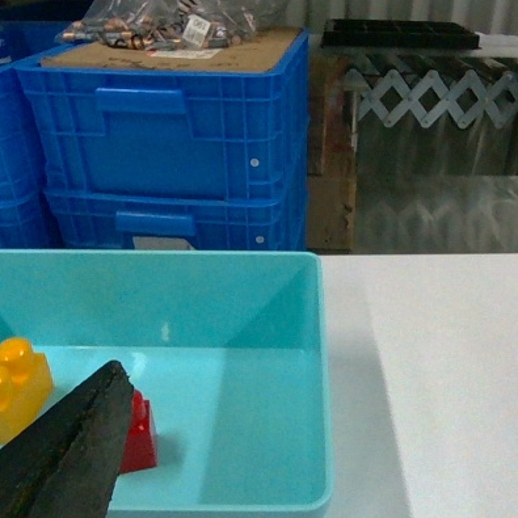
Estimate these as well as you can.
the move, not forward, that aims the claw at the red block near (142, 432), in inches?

left: 4.5 / down: 8.4

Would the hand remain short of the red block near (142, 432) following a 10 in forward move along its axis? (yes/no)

no

